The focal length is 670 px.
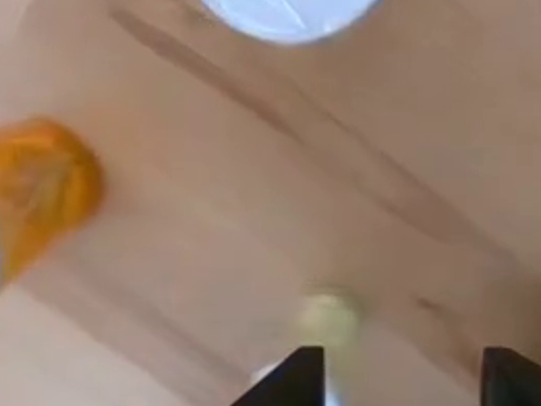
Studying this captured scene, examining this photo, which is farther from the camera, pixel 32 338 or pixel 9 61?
pixel 32 338

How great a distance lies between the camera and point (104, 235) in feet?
0.769

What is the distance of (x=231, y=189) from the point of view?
219 mm

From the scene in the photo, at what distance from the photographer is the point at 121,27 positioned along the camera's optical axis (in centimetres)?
21.2

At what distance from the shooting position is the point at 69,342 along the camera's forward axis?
25.2cm

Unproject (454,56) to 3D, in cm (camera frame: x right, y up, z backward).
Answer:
(5.4, 4.2, -19.2)

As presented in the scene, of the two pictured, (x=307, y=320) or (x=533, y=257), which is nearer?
(x=533, y=257)

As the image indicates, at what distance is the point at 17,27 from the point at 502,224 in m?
0.161

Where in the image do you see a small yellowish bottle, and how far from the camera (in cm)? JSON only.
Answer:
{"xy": [324, 317], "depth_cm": 22.3}

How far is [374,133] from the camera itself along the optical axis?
8.03 inches

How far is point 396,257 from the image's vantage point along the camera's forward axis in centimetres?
21.4

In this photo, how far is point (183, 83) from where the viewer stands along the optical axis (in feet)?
0.698

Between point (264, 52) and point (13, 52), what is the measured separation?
0.079 metres

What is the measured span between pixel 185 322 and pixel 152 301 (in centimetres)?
1.4

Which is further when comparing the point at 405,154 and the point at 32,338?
the point at 32,338

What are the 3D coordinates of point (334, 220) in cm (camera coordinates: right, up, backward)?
(2.1, -0.6, -21.5)

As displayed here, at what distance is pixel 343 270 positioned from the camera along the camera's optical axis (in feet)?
0.719

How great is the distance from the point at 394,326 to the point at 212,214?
71 millimetres
